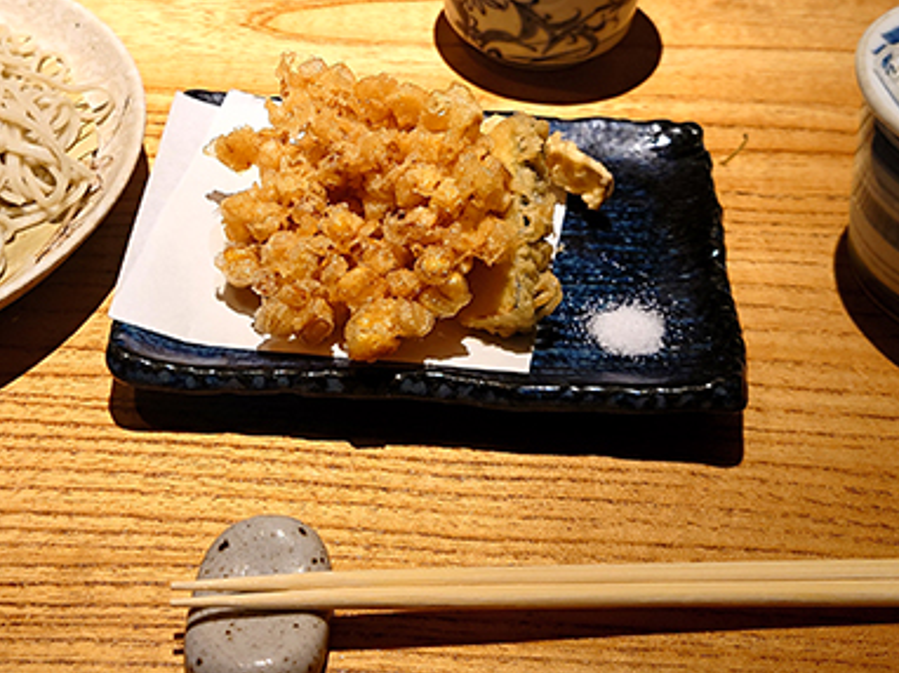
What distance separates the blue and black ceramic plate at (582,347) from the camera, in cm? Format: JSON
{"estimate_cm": 33.8}

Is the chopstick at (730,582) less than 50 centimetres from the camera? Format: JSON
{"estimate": true}

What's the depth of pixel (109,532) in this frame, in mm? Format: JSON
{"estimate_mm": 318}

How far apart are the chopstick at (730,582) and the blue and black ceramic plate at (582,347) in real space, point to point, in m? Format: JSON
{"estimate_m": 0.065}

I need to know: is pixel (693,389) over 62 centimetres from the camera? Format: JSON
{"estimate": false}

